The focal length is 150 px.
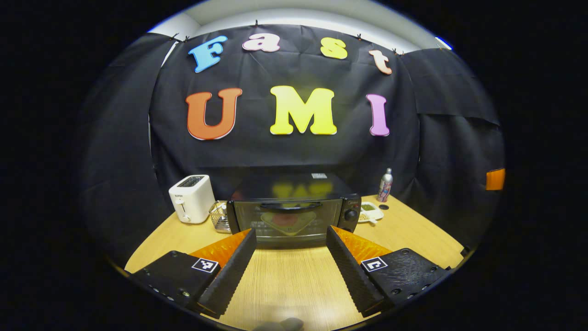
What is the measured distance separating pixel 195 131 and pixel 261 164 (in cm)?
42.4

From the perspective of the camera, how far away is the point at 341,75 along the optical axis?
27.88 inches

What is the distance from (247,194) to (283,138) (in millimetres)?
457

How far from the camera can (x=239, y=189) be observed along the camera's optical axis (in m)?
0.400

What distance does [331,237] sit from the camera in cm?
12.6

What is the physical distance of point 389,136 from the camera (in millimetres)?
821

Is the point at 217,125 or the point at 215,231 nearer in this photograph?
the point at 215,231

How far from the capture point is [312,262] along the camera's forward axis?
0.338 meters

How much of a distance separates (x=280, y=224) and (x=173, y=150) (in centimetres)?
74.4

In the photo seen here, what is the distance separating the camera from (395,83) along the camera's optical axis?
0.733 m

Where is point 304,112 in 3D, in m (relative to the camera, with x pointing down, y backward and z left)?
(-0.341, -0.733, -0.063)

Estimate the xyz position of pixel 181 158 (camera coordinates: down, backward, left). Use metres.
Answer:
(-0.064, -0.642, 0.622)

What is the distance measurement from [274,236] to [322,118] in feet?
2.261

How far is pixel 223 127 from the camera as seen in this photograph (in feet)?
2.202

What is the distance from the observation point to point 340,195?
0.360 metres

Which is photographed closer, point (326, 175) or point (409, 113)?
point (326, 175)

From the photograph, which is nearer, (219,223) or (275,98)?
(219,223)
